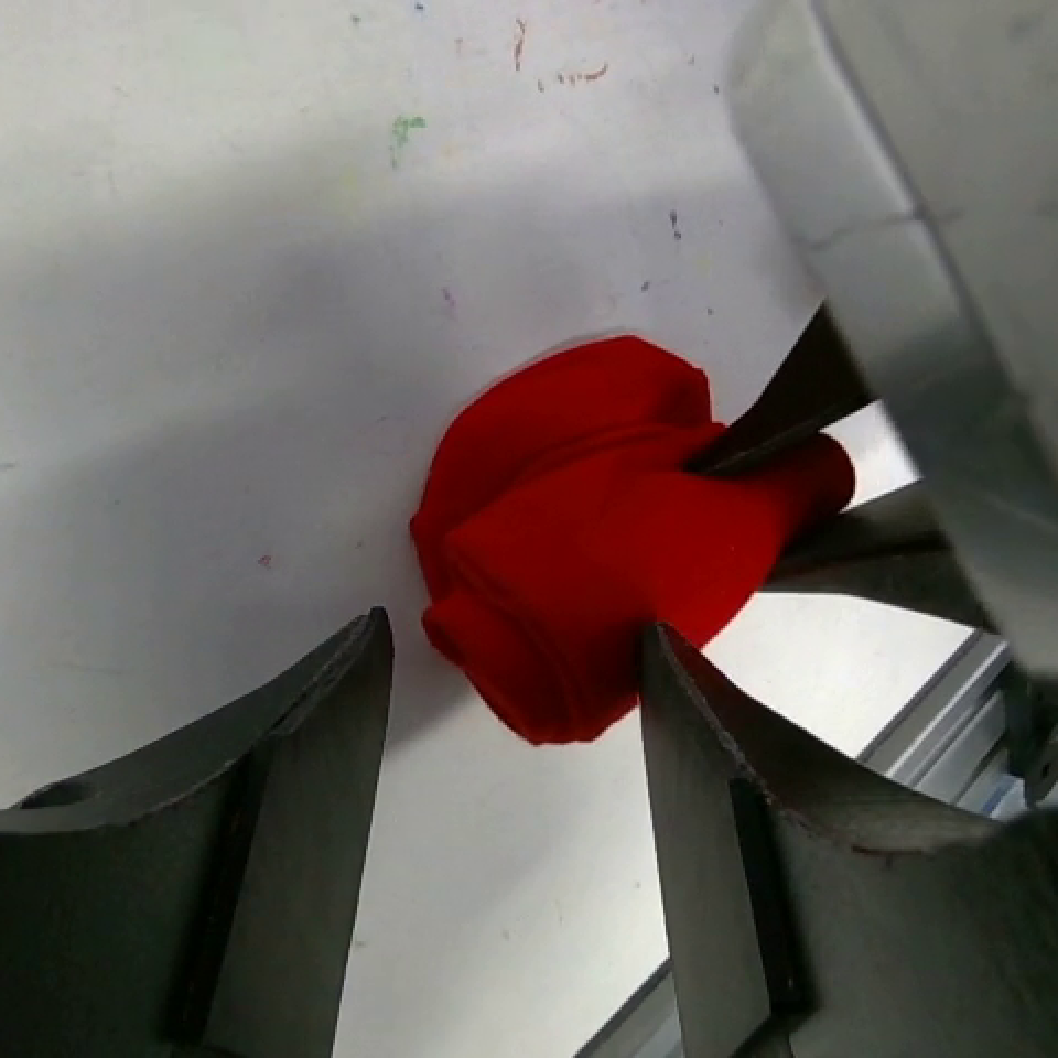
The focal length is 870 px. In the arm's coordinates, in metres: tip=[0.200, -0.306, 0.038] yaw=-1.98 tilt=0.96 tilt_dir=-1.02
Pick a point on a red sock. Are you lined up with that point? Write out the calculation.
Red sock: pixel (563, 530)
Where the gripper would land if lowered straight down: (513, 637)
Error right in the image ≈ 0.010 m
Error up in the image ≈ 0.017 m
Image right, in the arm's axes = (cos(yaw), sin(yaw)) = (cos(-1.98), sin(-1.98)) = (-0.398, -0.917)
Image up, in the arm's axes = (-sin(yaw), cos(yaw)) = (0.917, -0.398)
Move = error right × image right + error up × image up = 0.010 × (-0.398, -0.917) + 0.017 × (0.917, -0.398) = (0.012, -0.016) m
New position = tip + move = (0.200, -0.306) + (0.012, -0.016) = (0.212, -0.322) m
Length of the move = √(0.012² + (-0.016)²) = 0.02000 m
Lined up (within 0.02 m)? 0.02000 ≥ 0.02, so no
